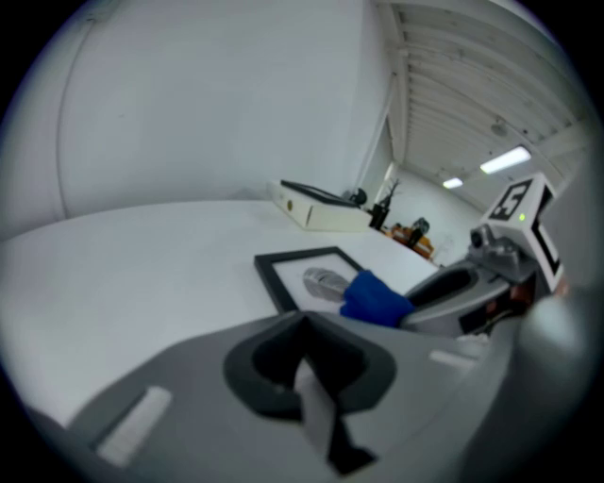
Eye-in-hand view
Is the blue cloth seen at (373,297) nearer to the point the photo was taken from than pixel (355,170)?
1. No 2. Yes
2
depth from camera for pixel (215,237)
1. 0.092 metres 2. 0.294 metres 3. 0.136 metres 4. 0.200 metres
4
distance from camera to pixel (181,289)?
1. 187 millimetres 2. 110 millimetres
2
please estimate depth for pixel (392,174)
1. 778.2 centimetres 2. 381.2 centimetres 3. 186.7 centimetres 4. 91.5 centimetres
2
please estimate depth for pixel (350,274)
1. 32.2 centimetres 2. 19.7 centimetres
2
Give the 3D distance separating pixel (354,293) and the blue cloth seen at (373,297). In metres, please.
0.018 metres
